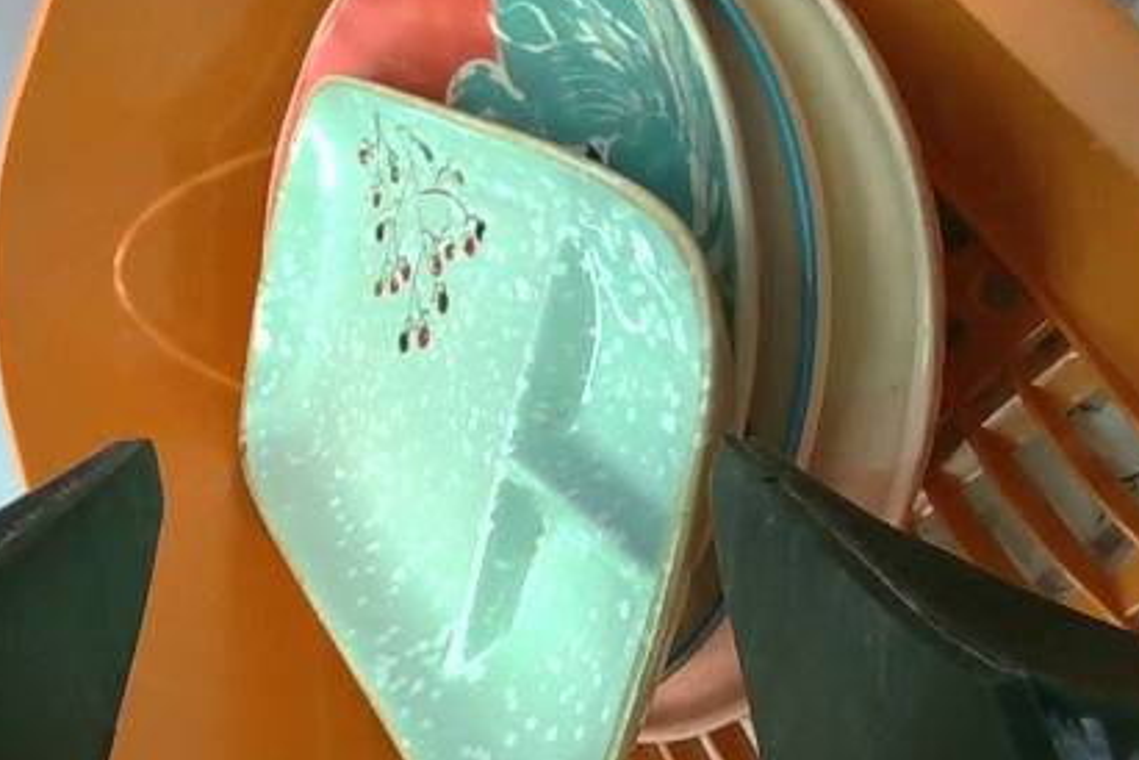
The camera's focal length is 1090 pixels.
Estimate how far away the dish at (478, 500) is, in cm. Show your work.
Real size ≈ 13.3 cm
Edge pixels: (390, 729), (548, 148)
Size in the image = √((548 - 390)² + (729 - 148)²) = 602 px
Distance = focal length × real size / size in the image = 1090 × 13.3 / 602 = 24.1 cm
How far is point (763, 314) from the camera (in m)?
0.20
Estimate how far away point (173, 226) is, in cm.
36.8
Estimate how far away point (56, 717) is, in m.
0.11
